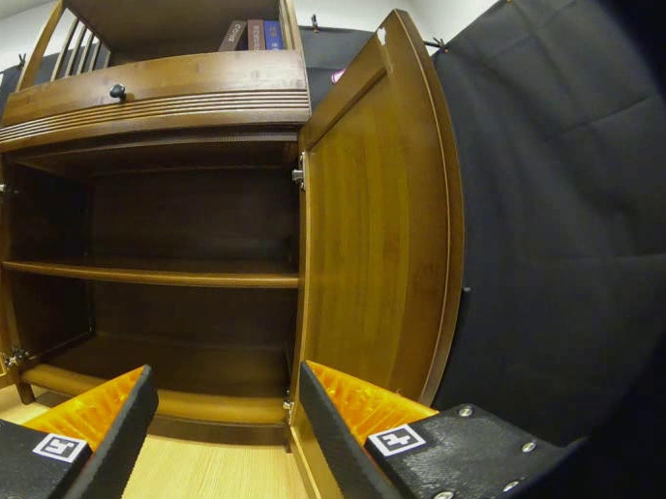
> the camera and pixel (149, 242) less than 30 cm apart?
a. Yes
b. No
b
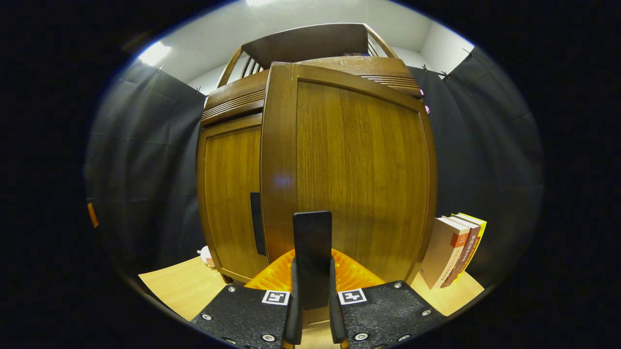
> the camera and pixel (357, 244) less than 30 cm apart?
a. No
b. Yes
b
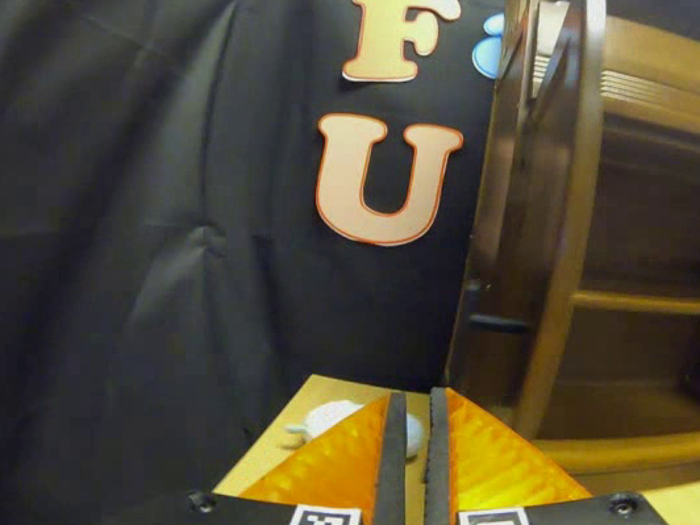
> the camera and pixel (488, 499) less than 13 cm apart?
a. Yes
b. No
a
